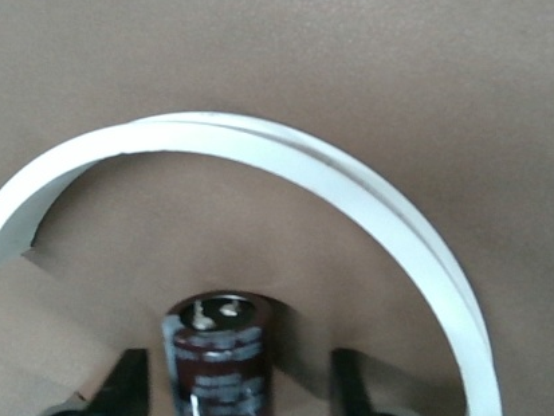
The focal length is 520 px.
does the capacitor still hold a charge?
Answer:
can't tell that from a photo.
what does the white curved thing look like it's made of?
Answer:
it looks like smooth white plastic.
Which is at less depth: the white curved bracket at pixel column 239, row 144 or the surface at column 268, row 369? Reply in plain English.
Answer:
the white curved bracket at pixel column 239, row 144
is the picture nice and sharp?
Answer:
no, it's a bit soft and grainy, so the fine print is hard to read.
